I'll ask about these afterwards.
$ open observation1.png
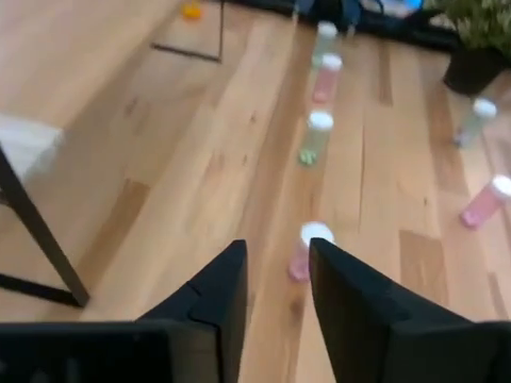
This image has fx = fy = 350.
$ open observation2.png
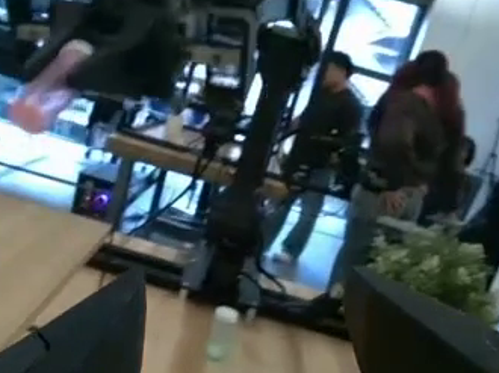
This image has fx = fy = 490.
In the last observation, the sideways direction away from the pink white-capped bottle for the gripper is right.
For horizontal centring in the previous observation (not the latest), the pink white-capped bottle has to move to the left.
